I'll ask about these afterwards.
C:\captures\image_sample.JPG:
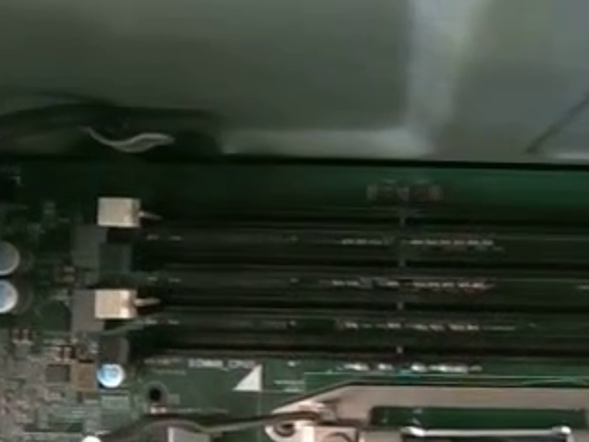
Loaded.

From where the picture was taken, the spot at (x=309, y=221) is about 0.19 m away.
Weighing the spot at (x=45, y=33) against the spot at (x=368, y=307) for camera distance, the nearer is the spot at (x=45, y=33).
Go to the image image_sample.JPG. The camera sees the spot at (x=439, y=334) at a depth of 0.18 m.
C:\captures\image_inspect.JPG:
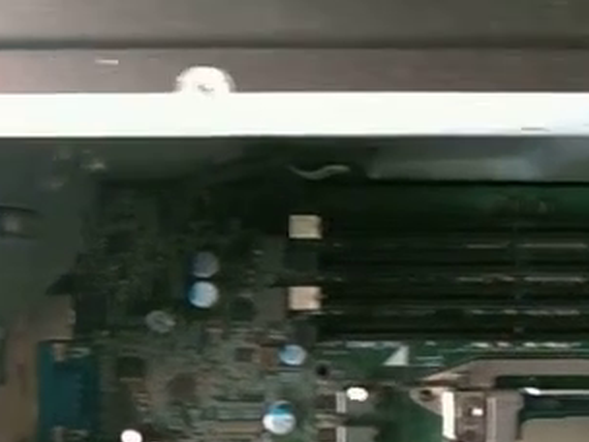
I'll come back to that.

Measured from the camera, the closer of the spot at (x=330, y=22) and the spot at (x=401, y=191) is the spot at (x=330, y=22).
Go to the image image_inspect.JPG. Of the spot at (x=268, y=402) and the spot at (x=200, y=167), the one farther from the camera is the spot at (x=268, y=402).
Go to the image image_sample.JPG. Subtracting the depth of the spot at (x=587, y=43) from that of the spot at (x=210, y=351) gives 0.10 m.
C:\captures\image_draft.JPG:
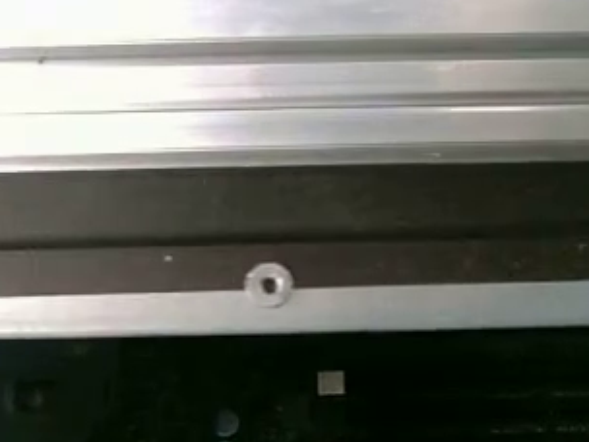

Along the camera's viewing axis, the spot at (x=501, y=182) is 0.08 m out.
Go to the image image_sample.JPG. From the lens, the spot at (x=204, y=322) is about 0.19 m away.
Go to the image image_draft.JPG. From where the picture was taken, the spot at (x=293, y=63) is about 0.28 m away.
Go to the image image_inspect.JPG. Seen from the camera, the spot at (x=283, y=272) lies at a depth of 0.24 m.
